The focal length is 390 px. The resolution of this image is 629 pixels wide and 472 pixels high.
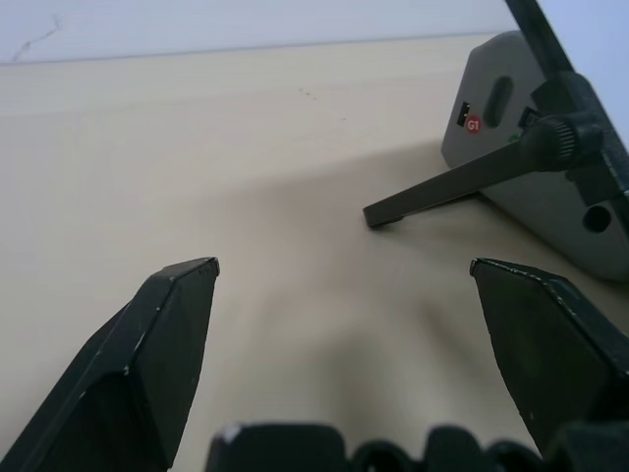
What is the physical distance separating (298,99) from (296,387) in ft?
0.75

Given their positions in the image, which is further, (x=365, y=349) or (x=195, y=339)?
(x=365, y=349)

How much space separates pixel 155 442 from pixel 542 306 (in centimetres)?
7.4

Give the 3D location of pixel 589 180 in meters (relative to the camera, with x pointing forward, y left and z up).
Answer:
(0.092, -0.066, 0.014)

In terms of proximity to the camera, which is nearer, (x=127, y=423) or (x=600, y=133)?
(x=127, y=423)

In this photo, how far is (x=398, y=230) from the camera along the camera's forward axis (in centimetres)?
19.0

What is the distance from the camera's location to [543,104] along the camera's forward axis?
9.7 centimetres

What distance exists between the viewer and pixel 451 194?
0.442 ft

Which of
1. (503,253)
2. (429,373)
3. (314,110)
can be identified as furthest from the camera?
(314,110)

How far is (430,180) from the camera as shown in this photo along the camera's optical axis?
0.14 m

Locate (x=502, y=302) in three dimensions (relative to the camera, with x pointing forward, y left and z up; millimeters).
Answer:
(89, -43, -15)

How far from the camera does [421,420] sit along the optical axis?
117 mm

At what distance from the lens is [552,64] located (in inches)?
3.87

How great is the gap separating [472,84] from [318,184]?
92 mm

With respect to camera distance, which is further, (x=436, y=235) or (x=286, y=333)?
(x=436, y=235)

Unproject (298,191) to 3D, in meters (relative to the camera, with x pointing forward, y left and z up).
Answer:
(0.212, 0.009, 0.025)

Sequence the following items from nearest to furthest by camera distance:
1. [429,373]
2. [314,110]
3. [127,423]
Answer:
[127,423] → [429,373] → [314,110]

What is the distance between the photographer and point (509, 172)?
10.7cm

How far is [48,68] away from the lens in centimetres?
32.9

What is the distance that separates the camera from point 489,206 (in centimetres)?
20.5

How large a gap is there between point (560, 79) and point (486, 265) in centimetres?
4.9

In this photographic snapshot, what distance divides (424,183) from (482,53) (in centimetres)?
8.3
